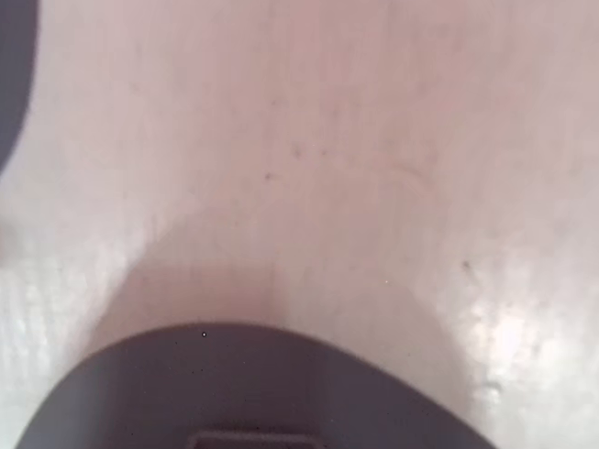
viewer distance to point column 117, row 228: 3.9 inches
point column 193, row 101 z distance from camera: 3.7 inches
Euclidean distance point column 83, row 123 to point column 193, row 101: 0.7 inches
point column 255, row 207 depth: 3.8 inches
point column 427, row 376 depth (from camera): 4.1 inches
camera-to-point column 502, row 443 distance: 4.3 inches
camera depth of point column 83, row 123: 3.7 inches
